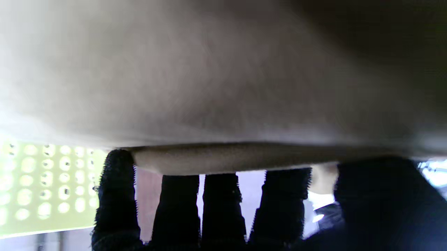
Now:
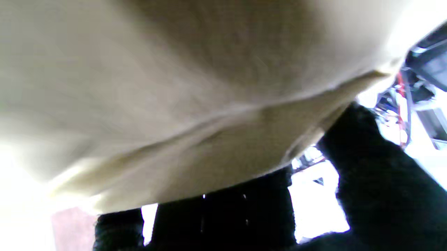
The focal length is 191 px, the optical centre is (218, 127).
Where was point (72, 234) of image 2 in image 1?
[149, 193]
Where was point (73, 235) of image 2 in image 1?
[150, 194]
